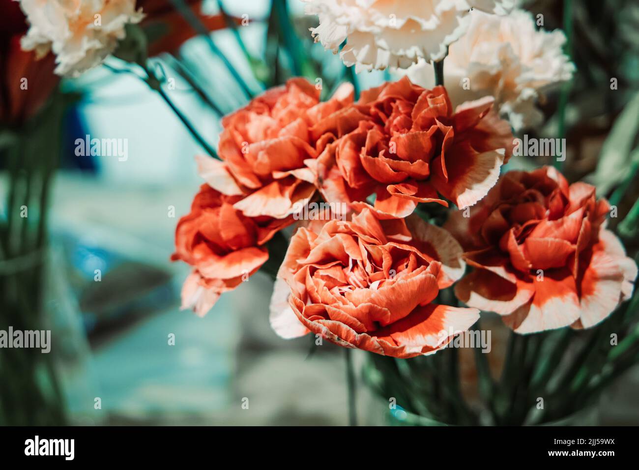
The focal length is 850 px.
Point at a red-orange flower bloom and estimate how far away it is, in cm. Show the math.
Pixel: (372, 285)
Opposite edges: (280, 281), (478, 312)
Size in pixels = sqrt((478 - 280)**2 + (312 - 281)**2) = 200 px
Actual size ~ 6.9 cm
Distance from the camera = focal length * actual size / size in pixels = 850 * 6.9 / 200 = 29.3 cm
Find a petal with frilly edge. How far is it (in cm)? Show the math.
Pixel: (426, 329)
Opposite edges: (383, 343), (479, 311)
Size in pixels = sqrt((479 - 383)**2 + (343 - 311)**2) = 101 px
Actual size ~ 3.4 cm
Distance from the camera = focal length * actual size / size in pixels = 850 * 3.4 / 101 = 28.6 cm
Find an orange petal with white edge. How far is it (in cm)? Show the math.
Pixel: (547, 304)
Opposite edges: (515, 331), (574, 282)
Size in pixels = sqrt((574 - 515)**2 + (331 - 282)**2) = 77 px
Actual size ~ 2.8 cm
Distance from the camera = focal length * actual size / size in pixels = 850 * 2.8 / 77 = 30.9 cm
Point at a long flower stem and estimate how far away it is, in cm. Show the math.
Pixel: (171, 104)
Opposite edges: (106, 64), (218, 159)
Size in pixels = sqrt((218 - 106)**2 + (159 - 64)**2) = 147 px
Actual size ~ 5.9 cm
Distance from the camera = focal length * actual size / size in pixels = 850 * 5.9 / 147 = 34.1 cm
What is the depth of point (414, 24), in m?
0.281
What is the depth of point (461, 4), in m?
0.275
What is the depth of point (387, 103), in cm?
30.9
